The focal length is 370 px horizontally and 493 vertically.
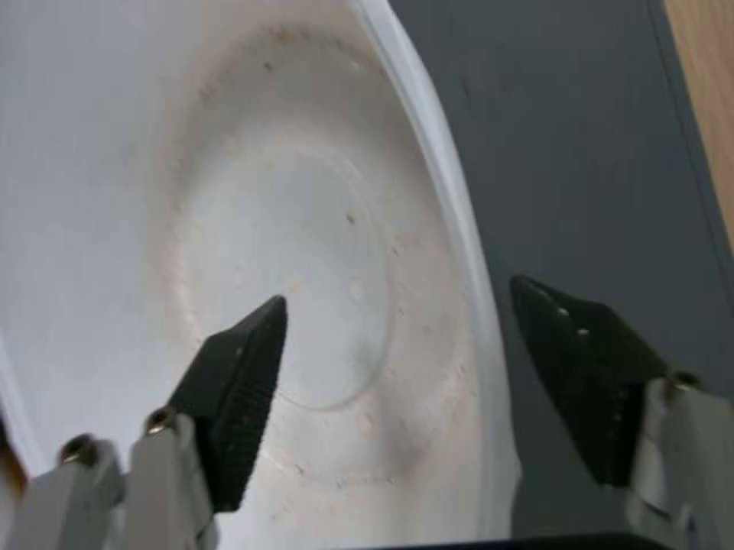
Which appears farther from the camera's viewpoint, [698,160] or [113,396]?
[113,396]

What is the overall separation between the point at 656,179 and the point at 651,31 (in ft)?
0.134

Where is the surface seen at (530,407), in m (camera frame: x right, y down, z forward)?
(0.082, 0.049, 0.183)

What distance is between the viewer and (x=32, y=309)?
0.174 m

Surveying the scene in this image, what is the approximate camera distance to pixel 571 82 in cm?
14.7

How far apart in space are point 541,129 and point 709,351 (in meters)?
0.096

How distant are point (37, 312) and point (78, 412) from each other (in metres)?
0.041

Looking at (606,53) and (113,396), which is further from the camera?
(113,396)

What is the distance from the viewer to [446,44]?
16.1cm

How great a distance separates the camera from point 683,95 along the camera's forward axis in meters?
0.135

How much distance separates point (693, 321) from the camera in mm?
149

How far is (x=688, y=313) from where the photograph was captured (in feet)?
0.488

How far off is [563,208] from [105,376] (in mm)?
226

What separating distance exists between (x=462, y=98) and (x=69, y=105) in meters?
0.179

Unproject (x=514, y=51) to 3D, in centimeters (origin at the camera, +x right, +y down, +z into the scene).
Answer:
(6.1, -6.9, 15.2)

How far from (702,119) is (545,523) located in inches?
6.13

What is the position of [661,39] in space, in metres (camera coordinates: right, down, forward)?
(0.108, -0.065, 0.134)

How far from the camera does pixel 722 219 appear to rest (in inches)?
5.41

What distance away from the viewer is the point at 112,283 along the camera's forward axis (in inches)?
7.25

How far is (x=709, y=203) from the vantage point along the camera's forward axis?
0.454 feet
